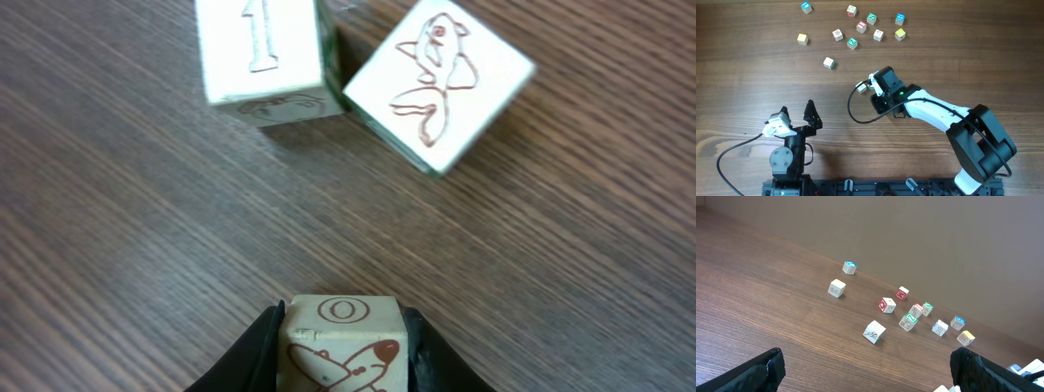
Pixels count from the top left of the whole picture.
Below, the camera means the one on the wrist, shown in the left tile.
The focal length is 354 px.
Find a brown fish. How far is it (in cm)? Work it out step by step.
Location: (436, 80)
Edges: (403, 114), (463, 25)
Span in pixels = sqrt((463 - 403)**2 + (114 - 25)**2) = 107 px
True span ~ 2.3 cm
Depth = focal length * true span / span in pixels = 354 * 2.3 / 107 = 7.6 cm
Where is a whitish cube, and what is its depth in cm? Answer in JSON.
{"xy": [343, 325], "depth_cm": 8.1}
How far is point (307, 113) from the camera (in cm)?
10.4
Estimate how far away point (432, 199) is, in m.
0.107
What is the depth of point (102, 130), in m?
0.127
